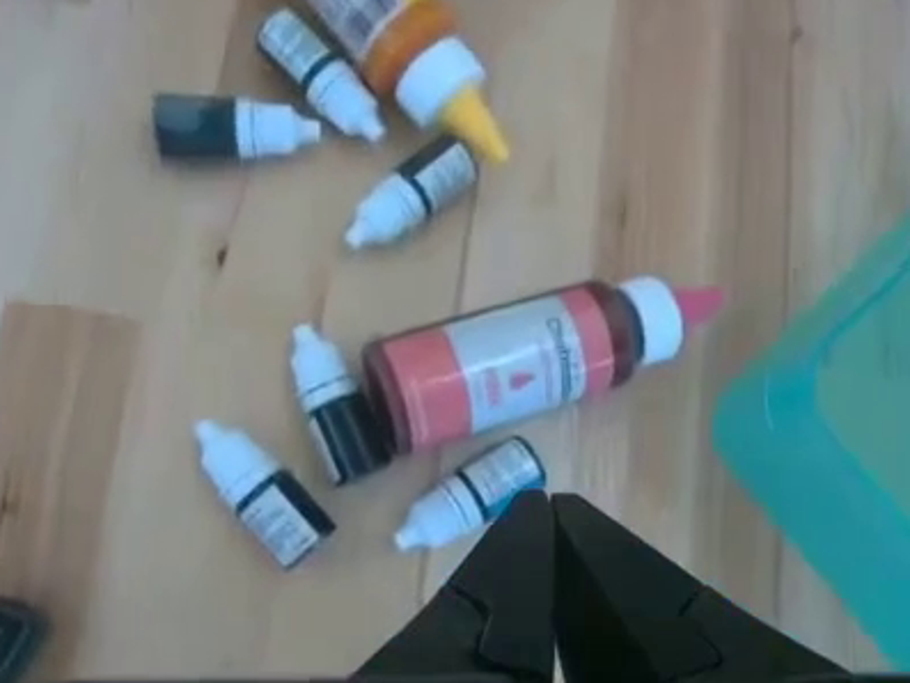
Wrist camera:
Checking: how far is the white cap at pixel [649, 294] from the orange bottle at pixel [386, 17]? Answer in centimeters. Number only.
11.7
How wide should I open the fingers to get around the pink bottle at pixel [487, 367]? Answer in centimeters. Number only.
3.2
